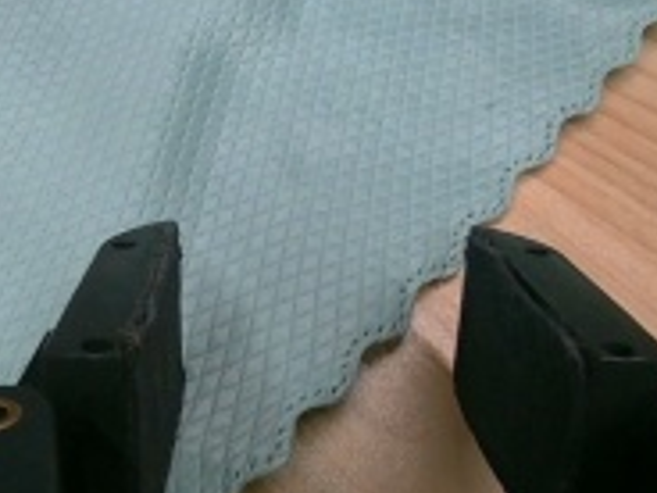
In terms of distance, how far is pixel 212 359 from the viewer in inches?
3.96

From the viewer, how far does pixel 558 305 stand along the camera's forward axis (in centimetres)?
7.8

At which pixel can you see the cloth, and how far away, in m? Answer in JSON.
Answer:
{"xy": [273, 33], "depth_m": 0.144}

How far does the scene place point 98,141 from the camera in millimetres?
128

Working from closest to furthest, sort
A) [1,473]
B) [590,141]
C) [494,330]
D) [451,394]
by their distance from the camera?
[1,473]
[494,330]
[451,394]
[590,141]

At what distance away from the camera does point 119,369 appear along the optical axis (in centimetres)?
6.7

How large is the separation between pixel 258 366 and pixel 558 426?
42 mm

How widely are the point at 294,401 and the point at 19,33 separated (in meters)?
0.086

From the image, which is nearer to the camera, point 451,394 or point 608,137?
point 451,394

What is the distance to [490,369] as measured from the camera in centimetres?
8.7

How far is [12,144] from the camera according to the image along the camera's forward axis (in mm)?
127

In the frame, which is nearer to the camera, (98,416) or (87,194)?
(98,416)

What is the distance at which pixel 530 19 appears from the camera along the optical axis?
15.2 centimetres

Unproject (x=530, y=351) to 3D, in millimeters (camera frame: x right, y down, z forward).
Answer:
(20, 11, 79)

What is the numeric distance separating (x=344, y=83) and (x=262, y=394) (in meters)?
0.062

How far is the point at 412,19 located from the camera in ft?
0.490

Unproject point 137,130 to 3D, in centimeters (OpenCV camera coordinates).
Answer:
(-3.2, -2.0, 12.9)

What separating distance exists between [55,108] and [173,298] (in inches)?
2.41
